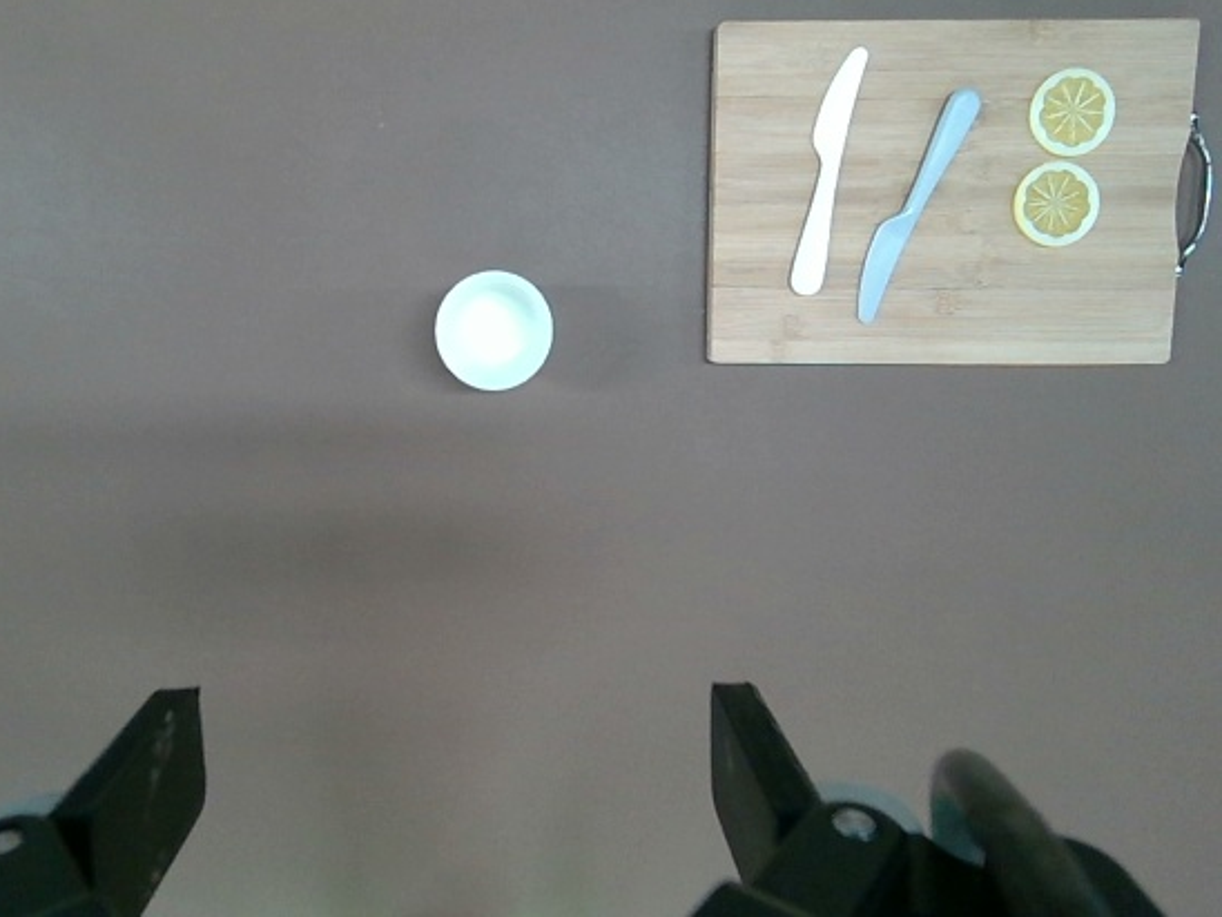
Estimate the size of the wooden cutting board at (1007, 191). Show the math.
Physical size ≈ 32.7 cm
Edge pixels: (712, 191), (1176, 191)
Size in the image = 1176 - 712 = 464 px
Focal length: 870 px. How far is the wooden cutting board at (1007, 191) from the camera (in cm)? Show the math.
Depth = focal length × physical size / size in the image = 870 × 32.7 / 464 = 61.3 cm
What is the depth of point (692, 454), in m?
0.644
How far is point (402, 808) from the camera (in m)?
0.681
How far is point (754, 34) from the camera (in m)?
0.599
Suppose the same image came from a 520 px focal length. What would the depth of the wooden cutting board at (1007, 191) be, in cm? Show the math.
Depth = focal length × physical size / size in the image = 520 × 32.7 / 464 = 36.6 cm
